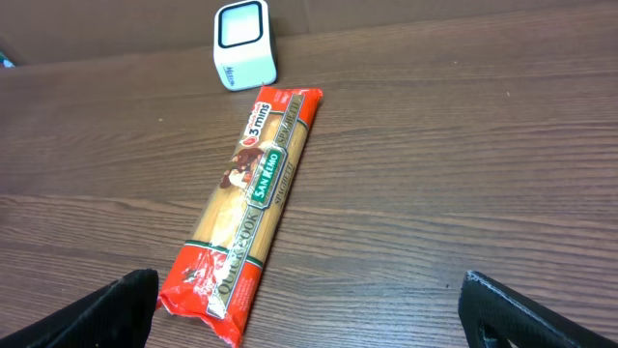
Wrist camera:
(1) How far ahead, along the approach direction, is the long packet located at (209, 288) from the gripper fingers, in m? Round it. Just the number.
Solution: 0.13
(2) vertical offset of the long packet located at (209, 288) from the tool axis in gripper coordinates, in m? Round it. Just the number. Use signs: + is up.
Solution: -0.13
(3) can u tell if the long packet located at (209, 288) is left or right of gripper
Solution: left
